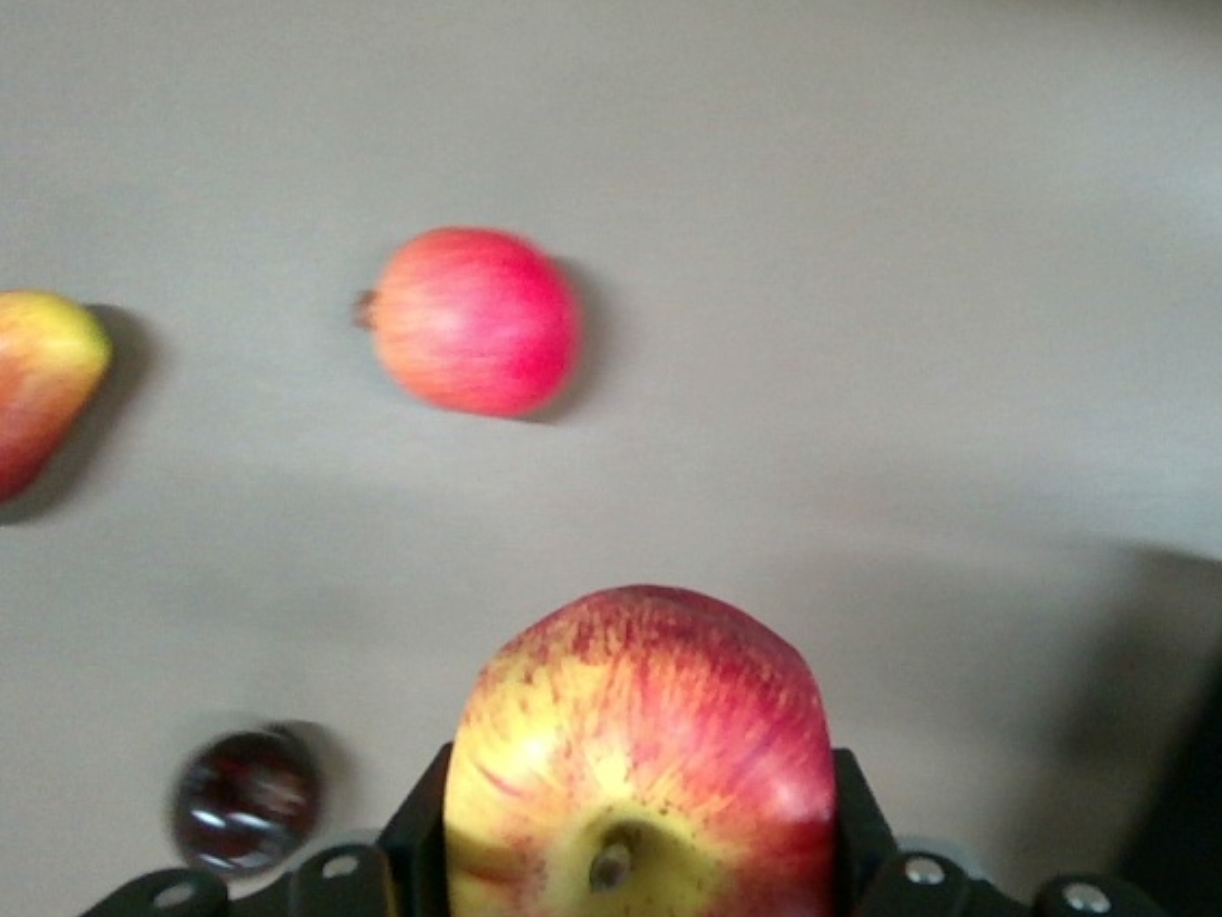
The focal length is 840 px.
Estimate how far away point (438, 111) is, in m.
0.369
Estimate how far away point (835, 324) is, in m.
0.369
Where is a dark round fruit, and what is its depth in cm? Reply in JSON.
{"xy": [248, 798], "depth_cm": 34.1}
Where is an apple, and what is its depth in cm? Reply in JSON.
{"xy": [640, 798], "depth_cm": 12.8}
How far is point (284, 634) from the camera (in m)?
0.385
